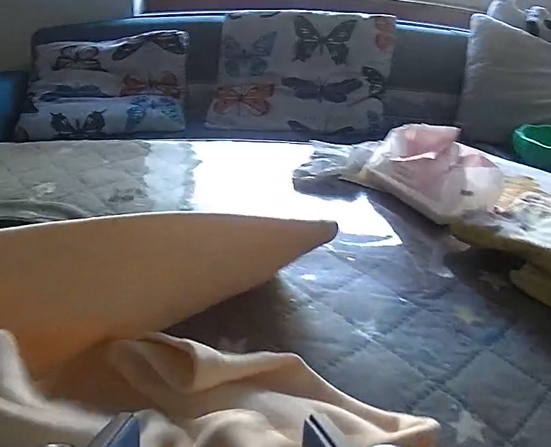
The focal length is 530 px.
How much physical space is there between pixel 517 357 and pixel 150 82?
175.3cm

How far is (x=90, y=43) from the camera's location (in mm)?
1819

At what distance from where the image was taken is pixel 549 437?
245mm

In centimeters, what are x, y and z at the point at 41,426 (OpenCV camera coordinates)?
(-7.9, 6.7, 15.7)

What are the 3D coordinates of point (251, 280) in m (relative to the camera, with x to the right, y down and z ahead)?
(-0.015, 0.036, 0.327)

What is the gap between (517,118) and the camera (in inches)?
66.75

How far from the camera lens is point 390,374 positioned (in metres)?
0.289

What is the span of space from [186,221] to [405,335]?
15.4cm

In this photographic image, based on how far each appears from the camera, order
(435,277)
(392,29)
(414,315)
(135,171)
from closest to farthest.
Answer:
1. (414,315)
2. (435,277)
3. (135,171)
4. (392,29)

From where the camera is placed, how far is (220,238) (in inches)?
11.52

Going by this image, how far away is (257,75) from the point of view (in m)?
1.816

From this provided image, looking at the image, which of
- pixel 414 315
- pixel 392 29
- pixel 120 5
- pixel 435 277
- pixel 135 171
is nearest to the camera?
pixel 414 315

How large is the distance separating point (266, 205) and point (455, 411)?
27.5 centimetres

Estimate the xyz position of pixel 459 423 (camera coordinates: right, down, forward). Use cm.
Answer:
(10.1, 10.3, 25.6)

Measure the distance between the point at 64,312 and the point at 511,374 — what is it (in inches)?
10.06

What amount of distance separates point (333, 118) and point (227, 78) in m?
0.405

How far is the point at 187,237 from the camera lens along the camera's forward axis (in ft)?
0.913

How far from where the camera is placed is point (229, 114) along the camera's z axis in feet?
5.912

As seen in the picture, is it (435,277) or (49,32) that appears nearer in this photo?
(435,277)

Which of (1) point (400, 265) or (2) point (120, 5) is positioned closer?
(1) point (400, 265)

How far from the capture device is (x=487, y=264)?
0.405m

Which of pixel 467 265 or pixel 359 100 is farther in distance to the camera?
pixel 359 100

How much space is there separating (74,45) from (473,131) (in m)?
1.479
